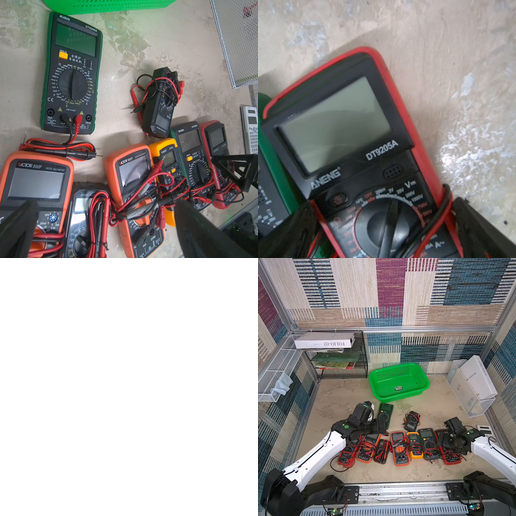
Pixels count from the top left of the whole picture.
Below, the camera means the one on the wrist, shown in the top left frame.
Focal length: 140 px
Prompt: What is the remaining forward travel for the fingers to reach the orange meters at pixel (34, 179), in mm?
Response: 60

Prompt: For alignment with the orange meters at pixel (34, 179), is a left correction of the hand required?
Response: yes

